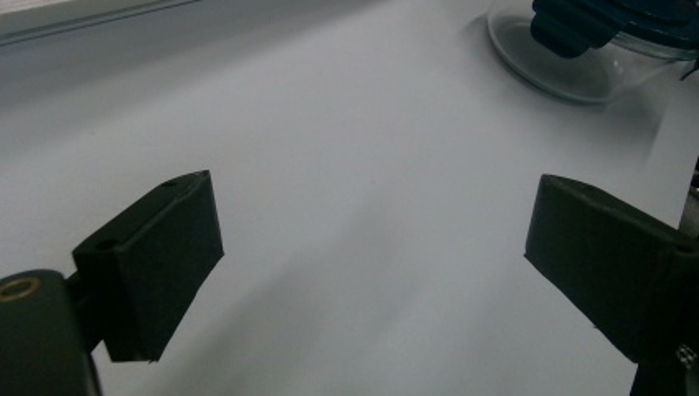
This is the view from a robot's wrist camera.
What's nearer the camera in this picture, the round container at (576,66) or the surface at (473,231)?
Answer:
The surface at (473,231).
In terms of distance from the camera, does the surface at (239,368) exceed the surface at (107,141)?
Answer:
No.
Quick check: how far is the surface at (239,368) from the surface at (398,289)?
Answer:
Around 68 mm.
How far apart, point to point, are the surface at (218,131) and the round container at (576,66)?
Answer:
Around 296 mm.
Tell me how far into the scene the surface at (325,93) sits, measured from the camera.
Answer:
Around 209 mm.
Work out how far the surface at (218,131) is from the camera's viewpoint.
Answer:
Around 175 mm.
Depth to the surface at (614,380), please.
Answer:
Around 151 mm.
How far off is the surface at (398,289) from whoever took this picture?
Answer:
Around 151 mm.
